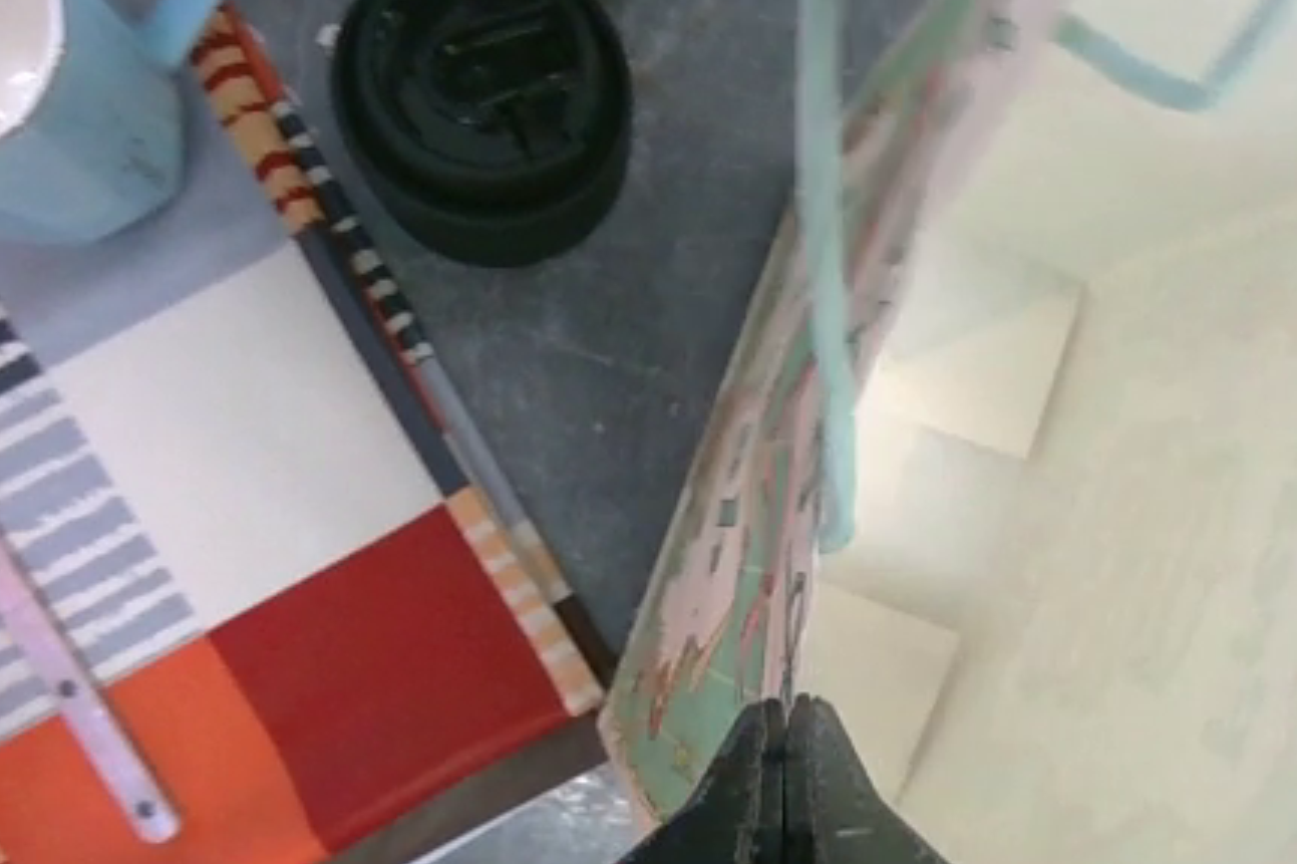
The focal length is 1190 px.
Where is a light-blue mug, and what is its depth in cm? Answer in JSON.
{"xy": [1, 31], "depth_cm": 31.4}
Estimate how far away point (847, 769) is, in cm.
11.6
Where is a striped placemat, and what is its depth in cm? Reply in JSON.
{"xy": [272, 483], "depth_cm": 38.9}
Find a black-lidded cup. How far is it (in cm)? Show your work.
Pixel: (482, 97)
Endpoints: (335, 105), (630, 105)
Apparent size = 630 - 335 = 295 px
True size ≈ 8.7 cm
Depth = focal length * true size / apparent size = 1190 * 8.7 / 295 = 35.1 cm
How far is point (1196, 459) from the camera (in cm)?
35.3
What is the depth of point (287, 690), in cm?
39.2
